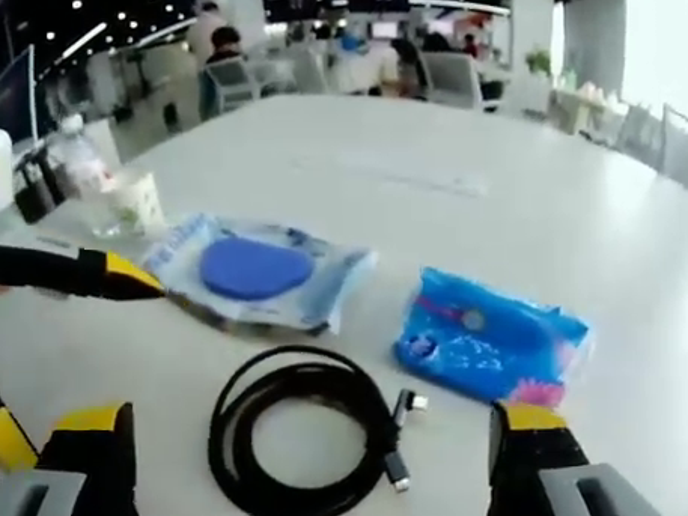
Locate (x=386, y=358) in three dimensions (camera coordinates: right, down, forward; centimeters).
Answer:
(3.1, 7.1, 21.7)

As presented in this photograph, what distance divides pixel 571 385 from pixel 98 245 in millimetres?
542

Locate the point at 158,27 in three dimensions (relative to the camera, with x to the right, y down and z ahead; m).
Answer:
(-2.516, -3.386, 3.123)

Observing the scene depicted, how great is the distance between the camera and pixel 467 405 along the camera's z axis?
18.4 cm

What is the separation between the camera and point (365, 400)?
0.181 metres

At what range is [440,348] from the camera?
0.691 ft

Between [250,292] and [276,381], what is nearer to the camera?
[276,381]

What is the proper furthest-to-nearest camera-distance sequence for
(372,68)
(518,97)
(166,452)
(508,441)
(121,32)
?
(121,32) → (518,97) → (372,68) → (166,452) → (508,441)

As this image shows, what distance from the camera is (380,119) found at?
717mm

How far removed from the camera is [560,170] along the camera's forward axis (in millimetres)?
504

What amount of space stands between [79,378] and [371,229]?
32.3 centimetres

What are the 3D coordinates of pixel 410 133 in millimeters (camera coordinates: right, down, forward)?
(144, -262, 629)

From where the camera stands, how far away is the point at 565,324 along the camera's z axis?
18.4 centimetres

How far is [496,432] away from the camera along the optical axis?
8.9 cm

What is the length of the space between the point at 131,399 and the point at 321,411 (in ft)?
0.462

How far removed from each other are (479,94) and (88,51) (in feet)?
16.344

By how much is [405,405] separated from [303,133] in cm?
59.9

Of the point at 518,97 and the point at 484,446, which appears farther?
the point at 518,97

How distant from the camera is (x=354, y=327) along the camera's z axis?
0.788 feet

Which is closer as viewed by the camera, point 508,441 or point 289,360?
point 508,441

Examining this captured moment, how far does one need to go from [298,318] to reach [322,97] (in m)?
0.959

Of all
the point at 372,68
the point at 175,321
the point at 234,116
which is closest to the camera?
the point at 175,321

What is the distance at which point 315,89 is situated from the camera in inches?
99.65
